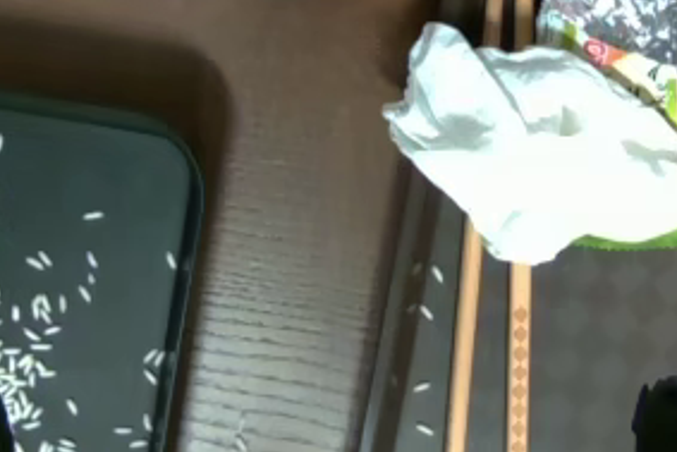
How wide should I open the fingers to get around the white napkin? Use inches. roughly 2.5 in
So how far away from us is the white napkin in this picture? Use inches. That's 9.6 in.
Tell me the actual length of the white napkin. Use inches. I'd say 3.9 in.
